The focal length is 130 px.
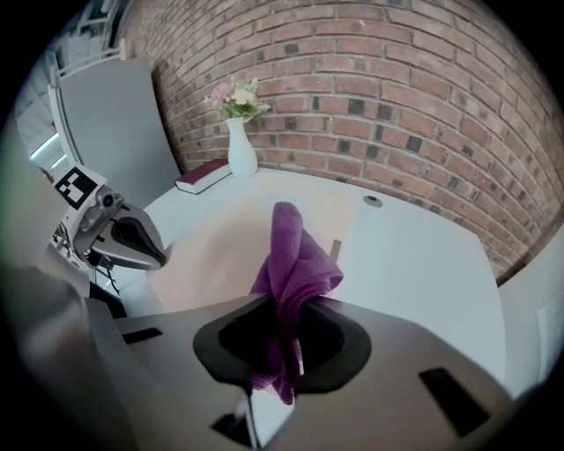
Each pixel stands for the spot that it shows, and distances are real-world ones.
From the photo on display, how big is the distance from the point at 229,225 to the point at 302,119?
38.7cm

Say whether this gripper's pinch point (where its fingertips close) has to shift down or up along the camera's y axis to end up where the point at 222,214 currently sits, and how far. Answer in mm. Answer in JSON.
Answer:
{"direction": "up", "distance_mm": 83}

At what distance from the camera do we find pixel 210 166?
0.477m

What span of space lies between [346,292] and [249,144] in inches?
19.75

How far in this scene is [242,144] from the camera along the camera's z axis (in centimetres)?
40.2

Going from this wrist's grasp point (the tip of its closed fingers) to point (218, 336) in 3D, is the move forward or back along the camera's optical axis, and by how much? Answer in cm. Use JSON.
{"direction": "back", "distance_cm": 6.0}

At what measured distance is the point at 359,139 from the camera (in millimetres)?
320

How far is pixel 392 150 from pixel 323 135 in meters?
0.212

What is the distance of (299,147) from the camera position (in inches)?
16.60

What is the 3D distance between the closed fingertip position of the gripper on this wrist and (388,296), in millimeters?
199

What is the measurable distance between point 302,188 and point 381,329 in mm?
390

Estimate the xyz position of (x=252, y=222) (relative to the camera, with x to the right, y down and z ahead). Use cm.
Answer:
(-7.0, -0.9, 29.6)

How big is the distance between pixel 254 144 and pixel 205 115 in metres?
0.313

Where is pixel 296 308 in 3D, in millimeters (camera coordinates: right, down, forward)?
(9, 60, 89)

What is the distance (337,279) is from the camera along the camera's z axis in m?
0.102

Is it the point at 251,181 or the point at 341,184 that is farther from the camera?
the point at 251,181

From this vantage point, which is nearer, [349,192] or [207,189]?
[349,192]

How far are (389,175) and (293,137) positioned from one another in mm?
341

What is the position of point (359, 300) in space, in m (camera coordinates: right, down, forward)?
(0.117, 0.114, 0.173)

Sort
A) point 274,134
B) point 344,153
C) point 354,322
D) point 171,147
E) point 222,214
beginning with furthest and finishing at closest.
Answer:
point 171,147
point 274,134
point 344,153
point 222,214
point 354,322

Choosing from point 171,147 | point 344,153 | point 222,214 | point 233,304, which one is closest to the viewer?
point 233,304

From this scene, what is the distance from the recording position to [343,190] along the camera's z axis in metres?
0.382

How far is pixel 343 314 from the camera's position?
67 mm

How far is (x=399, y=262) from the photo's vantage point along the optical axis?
0.208m

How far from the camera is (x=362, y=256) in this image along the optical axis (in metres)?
0.226

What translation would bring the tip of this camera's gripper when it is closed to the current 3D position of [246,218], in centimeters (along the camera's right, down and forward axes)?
(-8.1, -7.3, 20.0)
